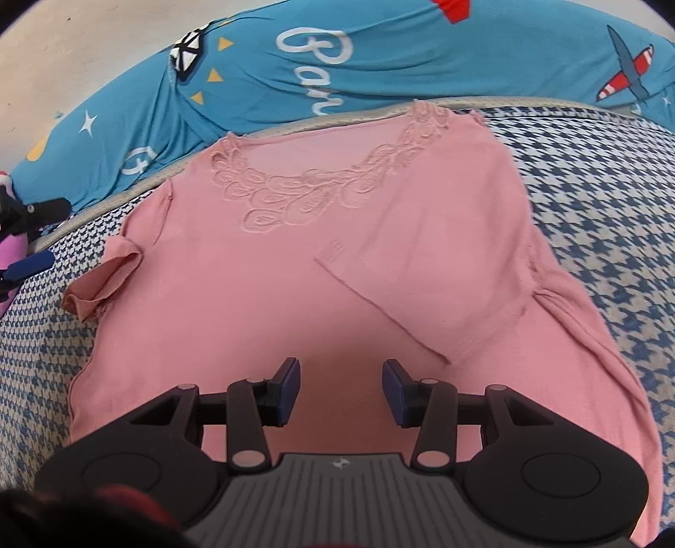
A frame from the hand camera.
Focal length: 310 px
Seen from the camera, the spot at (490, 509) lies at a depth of 39 mm.
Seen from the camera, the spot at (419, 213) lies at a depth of 217 mm.
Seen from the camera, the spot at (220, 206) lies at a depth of 280 mm.
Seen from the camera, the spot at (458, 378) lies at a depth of 159 mm.
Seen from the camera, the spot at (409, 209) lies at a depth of 221 mm.
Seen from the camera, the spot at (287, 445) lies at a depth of 160 mm.
